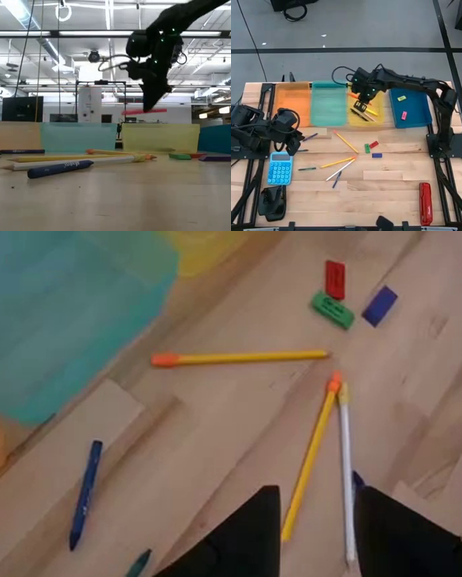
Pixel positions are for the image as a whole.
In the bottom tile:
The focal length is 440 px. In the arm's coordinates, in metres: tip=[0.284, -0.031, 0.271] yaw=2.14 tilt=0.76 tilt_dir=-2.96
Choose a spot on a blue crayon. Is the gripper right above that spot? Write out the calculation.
Blue crayon: pixel (86, 494)
Where the gripper would land: (181, 563)
Gap right in the picture ~ -0.079 m
Gap up in the picture ~ 0.052 m
Picture right, in the arm's axes = (cos(yaw), sin(yaw)) = (cos(2.14), sin(2.14)) = (-0.539, 0.842)
Picture up, in the arm's axes = (-sin(yaw), cos(yaw)) = (-0.842, -0.539)
Move = gap right * picture right + gap up * picture up = -0.079 * (-0.539, 0.842) + 0.052 * (-0.842, -0.539) = (-0.001, -0.095) m
Target = tip + move = (0.284, -0.031) + (-0.001, -0.095) = (0.283, -0.126) m
Length of the move = sqrt((-0.001)**2 + (-0.095)**2) = 0.095 m
Lined up (within 0.02 m)? 0.095 >= 0.02, so no
